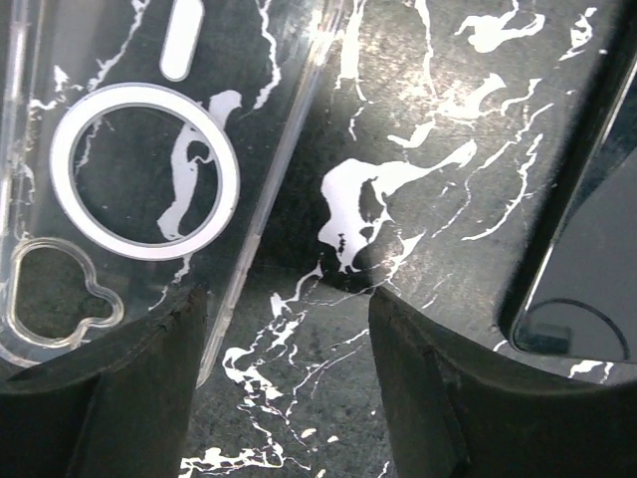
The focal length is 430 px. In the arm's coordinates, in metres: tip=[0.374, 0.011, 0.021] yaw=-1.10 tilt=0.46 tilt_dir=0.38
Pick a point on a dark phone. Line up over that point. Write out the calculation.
Dark phone: at (635, 259)
Where the gripper would land: (285, 289)
Error right in the picture: about 0.118 m
Error up in the picture: about 0.014 m
Picture right, in the arm's axes = (cos(yaw), sin(yaw)) = (cos(-1.10), sin(-1.10)) = (0.454, -0.891)
Picture up, in the arm's axes = (-sin(yaw), cos(yaw)) = (0.891, 0.454)
Move = error right * picture right + error up * picture up = 0.118 * (0.454, -0.891) + 0.014 * (0.891, 0.454) = (0.066, -0.099) m
Target = tip + move = (0.374, 0.011) + (0.066, -0.099) = (0.440, -0.088) m
Distance to move = sqrt(0.066^2 + (-0.099)^2) = 0.119 m
Already lined up (within 0.02 m)? 0.119 >= 0.02, so no
